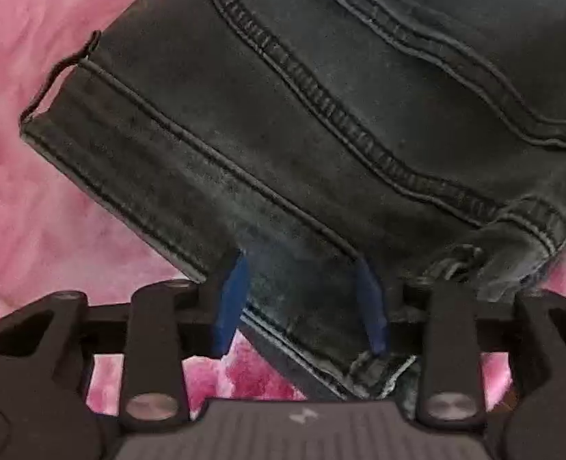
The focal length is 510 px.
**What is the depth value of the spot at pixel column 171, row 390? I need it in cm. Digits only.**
7.0

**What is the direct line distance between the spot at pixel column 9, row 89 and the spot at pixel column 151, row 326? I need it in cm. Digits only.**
24.0

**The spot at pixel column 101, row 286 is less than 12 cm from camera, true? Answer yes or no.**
no

